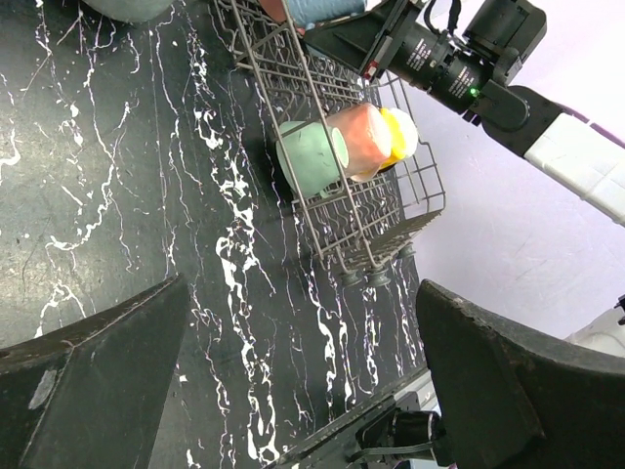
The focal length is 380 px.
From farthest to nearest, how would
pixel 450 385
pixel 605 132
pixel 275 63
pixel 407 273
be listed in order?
pixel 407 273, pixel 275 63, pixel 605 132, pixel 450 385

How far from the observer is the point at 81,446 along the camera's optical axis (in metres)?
0.080

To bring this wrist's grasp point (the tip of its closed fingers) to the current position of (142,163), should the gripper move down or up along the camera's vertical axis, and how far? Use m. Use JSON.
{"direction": "up", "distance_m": 0.080}

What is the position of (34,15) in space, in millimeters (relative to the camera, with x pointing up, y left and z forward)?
(159, 193, 270)

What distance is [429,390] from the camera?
0.690 m

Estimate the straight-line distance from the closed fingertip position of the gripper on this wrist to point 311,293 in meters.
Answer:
0.323

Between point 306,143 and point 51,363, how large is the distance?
38.0 centimetres

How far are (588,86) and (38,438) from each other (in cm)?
88.4

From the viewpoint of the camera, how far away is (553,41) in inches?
28.33

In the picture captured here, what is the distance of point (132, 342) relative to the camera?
102 millimetres

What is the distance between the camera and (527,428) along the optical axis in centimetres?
7.3

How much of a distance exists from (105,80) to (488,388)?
33.8 cm

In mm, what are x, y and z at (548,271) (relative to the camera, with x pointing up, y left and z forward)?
(-62, -443, 692)

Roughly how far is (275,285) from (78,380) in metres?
0.342

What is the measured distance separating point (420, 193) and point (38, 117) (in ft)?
2.363

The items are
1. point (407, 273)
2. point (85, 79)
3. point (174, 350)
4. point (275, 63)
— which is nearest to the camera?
point (174, 350)

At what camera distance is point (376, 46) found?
410 mm

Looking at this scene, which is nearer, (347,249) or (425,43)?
(425,43)

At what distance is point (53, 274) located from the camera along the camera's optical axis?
0.242 m

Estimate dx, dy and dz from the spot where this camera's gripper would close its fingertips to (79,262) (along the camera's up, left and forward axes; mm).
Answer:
(2, 151, 108)

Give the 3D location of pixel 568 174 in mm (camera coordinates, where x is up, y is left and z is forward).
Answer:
(63, -263, 378)

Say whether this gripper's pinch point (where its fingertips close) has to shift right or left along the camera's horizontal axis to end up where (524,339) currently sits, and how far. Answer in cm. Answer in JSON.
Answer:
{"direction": "right", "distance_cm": 5.1}

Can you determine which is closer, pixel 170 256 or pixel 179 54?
pixel 170 256

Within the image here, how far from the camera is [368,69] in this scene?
16.61 inches

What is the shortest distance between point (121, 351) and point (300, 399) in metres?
0.346

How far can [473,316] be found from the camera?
102mm

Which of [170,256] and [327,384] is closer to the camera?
[170,256]
